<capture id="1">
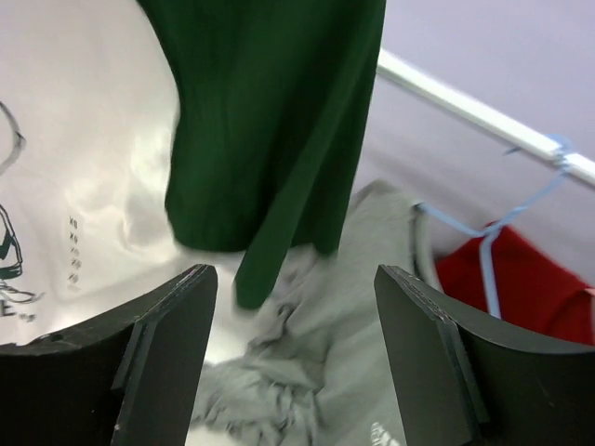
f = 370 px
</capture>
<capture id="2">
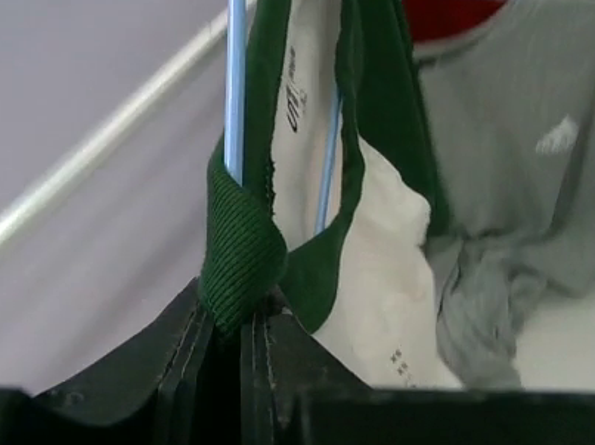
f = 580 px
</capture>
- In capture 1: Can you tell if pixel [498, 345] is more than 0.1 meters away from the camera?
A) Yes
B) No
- B) No
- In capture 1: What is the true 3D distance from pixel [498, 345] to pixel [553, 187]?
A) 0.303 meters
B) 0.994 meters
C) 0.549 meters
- C) 0.549 meters
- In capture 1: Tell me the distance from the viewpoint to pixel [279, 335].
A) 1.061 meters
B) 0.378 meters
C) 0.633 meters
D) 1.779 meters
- C) 0.633 meters
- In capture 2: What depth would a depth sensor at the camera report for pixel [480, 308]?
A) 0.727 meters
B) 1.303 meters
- A) 0.727 meters
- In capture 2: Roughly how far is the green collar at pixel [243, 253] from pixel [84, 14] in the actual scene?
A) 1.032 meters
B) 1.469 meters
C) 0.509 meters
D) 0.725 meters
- C) 0.509 meters
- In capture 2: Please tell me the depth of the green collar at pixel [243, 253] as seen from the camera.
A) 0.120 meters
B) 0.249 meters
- A) 0.120 meters
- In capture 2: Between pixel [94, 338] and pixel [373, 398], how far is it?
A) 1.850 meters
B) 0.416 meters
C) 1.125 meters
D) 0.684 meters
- D) 0.684 meters
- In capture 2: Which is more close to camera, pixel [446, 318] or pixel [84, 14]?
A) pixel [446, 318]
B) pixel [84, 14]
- B) pixel [84, 14]
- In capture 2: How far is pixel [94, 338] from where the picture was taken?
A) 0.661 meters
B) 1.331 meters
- A) 0.661 meters
